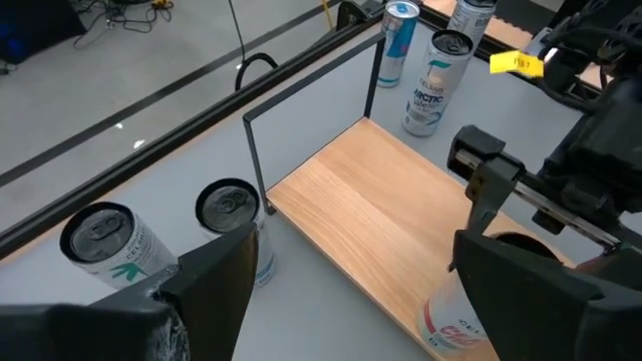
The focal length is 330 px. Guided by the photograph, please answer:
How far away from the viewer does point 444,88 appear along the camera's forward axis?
44.3cm

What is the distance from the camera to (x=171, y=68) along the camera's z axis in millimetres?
1872

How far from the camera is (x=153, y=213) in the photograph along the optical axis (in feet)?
1.385

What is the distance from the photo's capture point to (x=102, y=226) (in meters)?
0.257

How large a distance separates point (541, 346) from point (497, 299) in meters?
0.015

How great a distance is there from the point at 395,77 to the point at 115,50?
6.707 feet

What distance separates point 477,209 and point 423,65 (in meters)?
0.272

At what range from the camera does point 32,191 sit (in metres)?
1.409

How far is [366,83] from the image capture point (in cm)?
58.2

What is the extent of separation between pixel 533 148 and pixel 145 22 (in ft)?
7.881

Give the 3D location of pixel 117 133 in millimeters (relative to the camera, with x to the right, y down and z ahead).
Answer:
(-1017, -245, 1591)

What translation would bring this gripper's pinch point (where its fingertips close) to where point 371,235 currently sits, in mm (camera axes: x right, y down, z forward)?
(45, 40, 264)

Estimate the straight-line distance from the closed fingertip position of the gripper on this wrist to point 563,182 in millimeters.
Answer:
189

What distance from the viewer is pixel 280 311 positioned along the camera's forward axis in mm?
360

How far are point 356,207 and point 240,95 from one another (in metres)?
0.289

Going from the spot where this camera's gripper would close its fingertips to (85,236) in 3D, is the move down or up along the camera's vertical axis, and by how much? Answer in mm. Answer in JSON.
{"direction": "down", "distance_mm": 22}

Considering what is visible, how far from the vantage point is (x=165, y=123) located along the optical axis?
5.364 ft

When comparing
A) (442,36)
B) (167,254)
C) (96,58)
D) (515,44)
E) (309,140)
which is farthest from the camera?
(96,58)

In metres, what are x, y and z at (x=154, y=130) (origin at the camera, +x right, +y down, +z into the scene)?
(-0.840, -0.262, 1.608)

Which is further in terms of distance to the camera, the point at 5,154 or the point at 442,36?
the point at 5,154

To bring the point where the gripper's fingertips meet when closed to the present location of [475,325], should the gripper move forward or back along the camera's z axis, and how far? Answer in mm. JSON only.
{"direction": "forward", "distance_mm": 123}

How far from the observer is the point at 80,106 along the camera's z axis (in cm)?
168.8

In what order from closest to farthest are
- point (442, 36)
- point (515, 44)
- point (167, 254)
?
point (167, 254), point (442, 36), point (515, 44)

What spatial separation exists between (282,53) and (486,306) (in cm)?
207.7

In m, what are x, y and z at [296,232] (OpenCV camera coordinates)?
(-0.035, 0.063, 0.420)

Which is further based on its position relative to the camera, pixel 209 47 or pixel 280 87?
pixel 209 47
